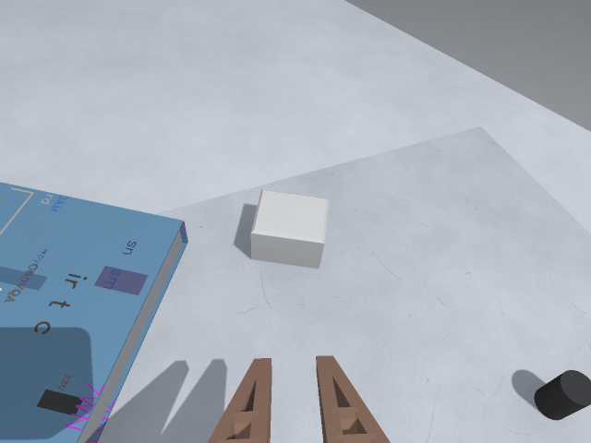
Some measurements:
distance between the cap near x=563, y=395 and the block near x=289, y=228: 130 mm
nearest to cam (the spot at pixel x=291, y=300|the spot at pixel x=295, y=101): The spot at pixel x=291, y=300
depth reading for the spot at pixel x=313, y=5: 397 mm
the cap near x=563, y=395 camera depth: 171 mm
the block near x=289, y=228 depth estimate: 207 mm
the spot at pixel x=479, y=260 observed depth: 233 mm
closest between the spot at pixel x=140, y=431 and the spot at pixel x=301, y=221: The spot at pixel x=140, y=431
